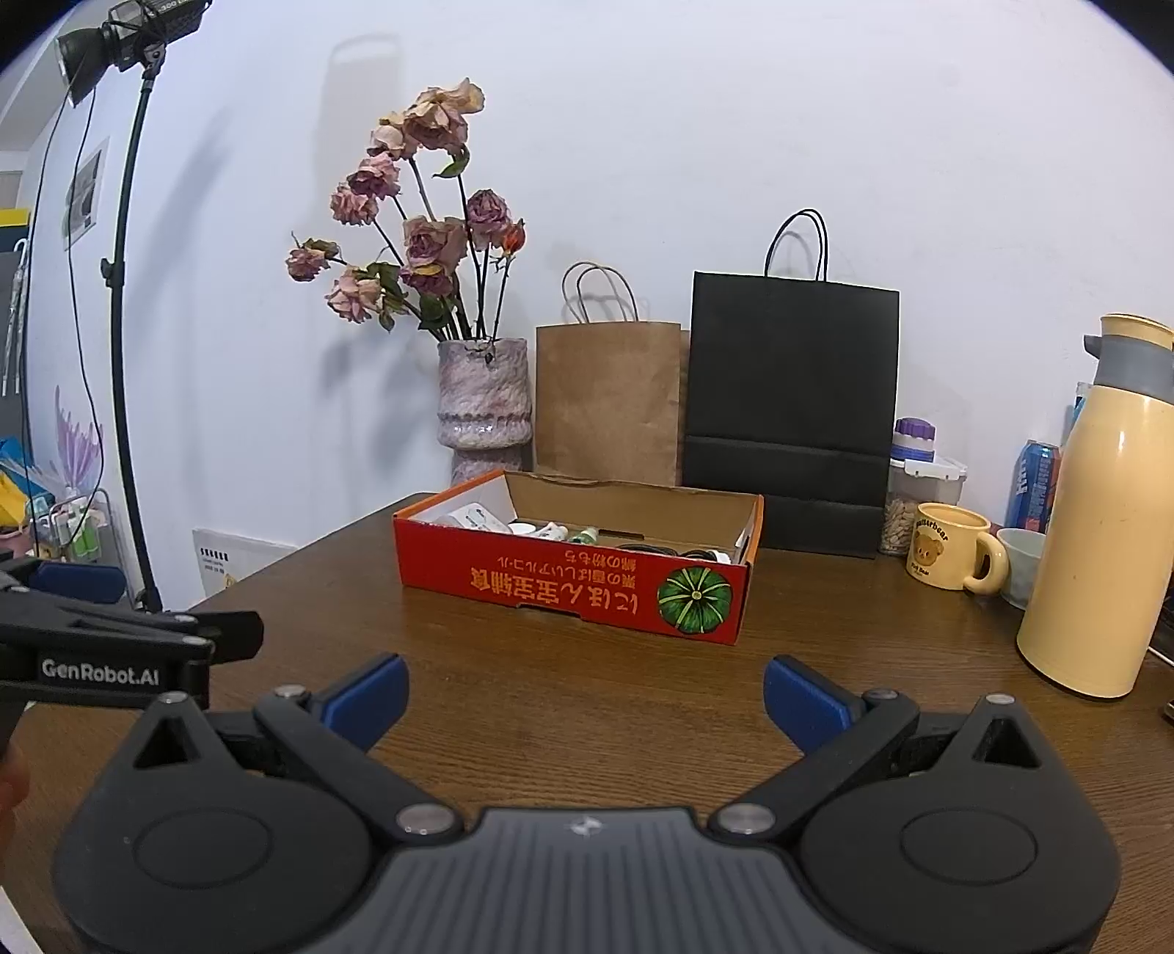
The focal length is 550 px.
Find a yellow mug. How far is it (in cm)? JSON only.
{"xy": [952, 538], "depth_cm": 51.0}
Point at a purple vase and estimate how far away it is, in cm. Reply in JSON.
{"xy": [486, 405], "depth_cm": 70.4}
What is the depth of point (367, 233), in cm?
79.7
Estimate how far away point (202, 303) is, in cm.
93.8
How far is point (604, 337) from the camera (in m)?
0.70
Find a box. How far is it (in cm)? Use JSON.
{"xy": [690, 597], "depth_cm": 42.6}
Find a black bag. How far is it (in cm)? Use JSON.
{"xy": [792, 362], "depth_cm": 59.3}
